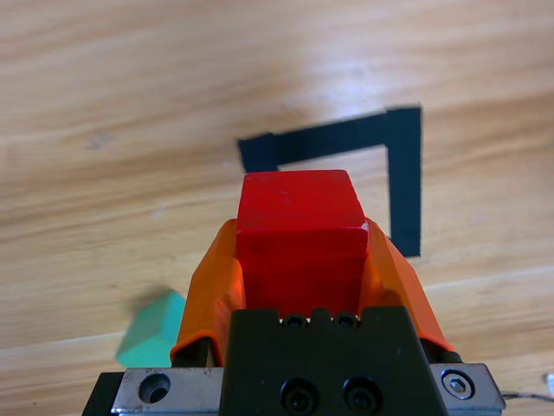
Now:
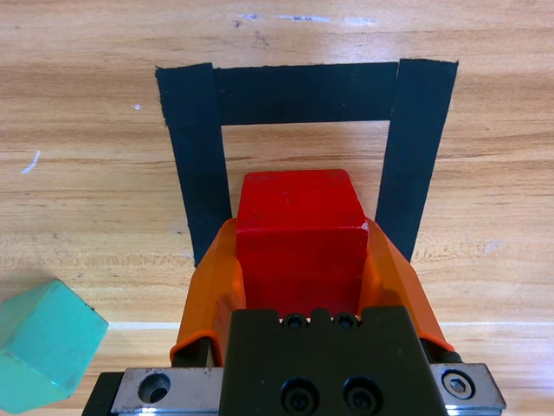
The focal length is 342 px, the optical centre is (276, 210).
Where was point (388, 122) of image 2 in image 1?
[385, 147]
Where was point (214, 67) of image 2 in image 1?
[270, 132]
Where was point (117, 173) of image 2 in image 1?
[212, 208]
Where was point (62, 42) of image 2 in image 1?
[178, 134]
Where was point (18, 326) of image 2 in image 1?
[158, 321]
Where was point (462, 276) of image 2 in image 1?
[461, 243]
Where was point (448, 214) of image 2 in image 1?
[440, 200]
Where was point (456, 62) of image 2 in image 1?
[419, 108]
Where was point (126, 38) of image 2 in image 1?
[216, 125]
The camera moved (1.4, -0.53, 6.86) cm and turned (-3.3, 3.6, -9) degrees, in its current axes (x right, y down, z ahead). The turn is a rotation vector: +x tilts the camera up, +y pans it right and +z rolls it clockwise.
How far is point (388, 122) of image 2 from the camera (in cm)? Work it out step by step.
Same point in image 1: (385, 147)
Lens distortion: small
With the camera's turn undone = (385, 147) rotated by (3.3, -3.6, 9) degrees = (373, 144)
Parallax in y = 144 - 122 = 22 px
Pixels from centre = 144 - 210 = -66 px
Depth = (focal length * move down - pixels from centre * move ahead) / parallax = (342 * (-0.53) - (-66) * 6.86) / 22 = (-181.26 - (-452.76)) / 22 = 271.5 / 22 = 12.3 cm
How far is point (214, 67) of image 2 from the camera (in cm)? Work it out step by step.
Same point in image 1: (270, 132)
Lens distortion: small
With the camera's turn undone = (270, 132) rotated by (3.3, -3.6, 9) degrees = (262, 109)
Parallax in x = 262 - 214 = 48 px
Pixels from centre = 262 - 276 = -14 px
Depth = (focal length * move right - pixels from centre * move ahead) / parallax = (342 * 1.4 - (-14) * 6.86) / 48 = (478.8 - (-96.04)) / 48 = 574.84 / 48 = 12.0 cm
